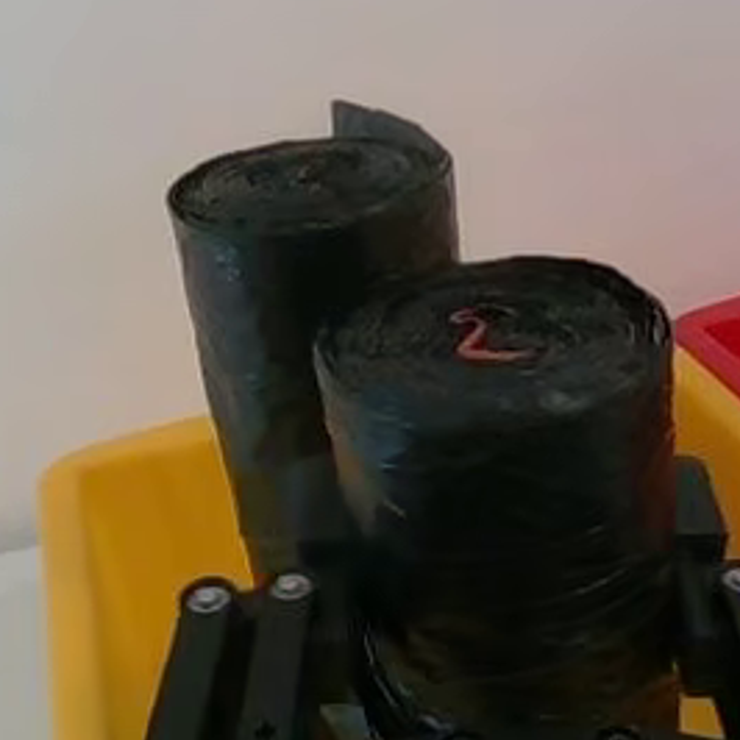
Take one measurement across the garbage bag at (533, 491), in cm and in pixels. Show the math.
Physical size ≈ 4.5 cm
Edge pixels: (344, 493), (672, 491)
Apparent size = √((672 − 344)² + (493 − 491)²) = 328 px
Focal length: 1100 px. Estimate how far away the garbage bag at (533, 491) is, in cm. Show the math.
Depth = focal length × physical size ÷ apparent size = 1100 × 4.5 ÷ 328 = 15.1 cm
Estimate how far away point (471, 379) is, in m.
0.144
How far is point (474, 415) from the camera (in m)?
0.138
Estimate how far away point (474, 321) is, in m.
0.152
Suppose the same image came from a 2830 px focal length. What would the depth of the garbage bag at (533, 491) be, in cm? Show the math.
Depth = focal length × physical size ÷ apparent size = 2830 × 4.5 ÷ 328 = 38.8 cm
